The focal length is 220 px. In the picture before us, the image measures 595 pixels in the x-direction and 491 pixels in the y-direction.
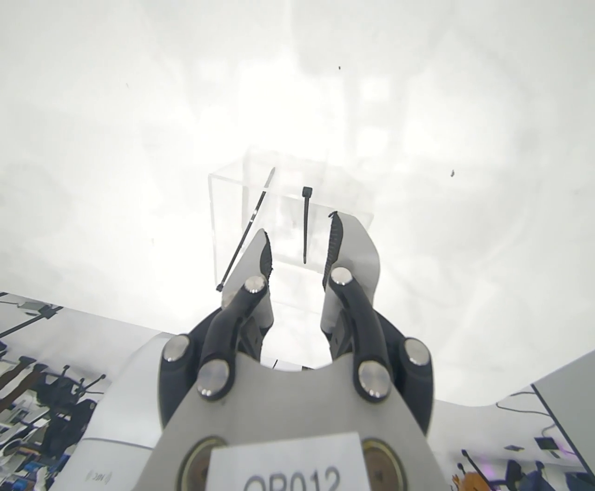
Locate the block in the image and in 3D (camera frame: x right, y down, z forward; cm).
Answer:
(353, 205), at (3.9, -2.1, 15.1)

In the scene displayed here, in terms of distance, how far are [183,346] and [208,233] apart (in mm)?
140

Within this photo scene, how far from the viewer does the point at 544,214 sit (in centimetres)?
13.0

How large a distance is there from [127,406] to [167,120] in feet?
1.756

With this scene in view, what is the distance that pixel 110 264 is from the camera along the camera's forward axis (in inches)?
9.55

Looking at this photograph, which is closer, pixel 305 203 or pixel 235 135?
pixel 305 203

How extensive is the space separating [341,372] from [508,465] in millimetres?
4024

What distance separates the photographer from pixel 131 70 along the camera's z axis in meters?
0.128

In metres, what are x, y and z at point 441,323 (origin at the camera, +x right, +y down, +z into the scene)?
(0.133, 0.084, 0.198)

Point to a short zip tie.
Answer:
(306,224)

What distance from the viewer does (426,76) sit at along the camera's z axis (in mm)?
106

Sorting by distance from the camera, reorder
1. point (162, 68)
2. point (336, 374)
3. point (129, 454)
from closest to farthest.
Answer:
1. point (336, 374)
2. point (162, 68)
3. point (129, 454)

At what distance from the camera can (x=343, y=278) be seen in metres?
0.067

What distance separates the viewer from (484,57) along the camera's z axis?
0.099 meters

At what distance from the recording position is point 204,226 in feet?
0.613

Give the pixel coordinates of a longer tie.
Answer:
[246, 233]

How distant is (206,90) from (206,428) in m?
0.162

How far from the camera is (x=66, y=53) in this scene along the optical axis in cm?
12.8

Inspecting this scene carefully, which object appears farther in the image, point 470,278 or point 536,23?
point 470,278

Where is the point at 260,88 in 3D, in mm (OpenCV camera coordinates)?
(-24, -86, 122)
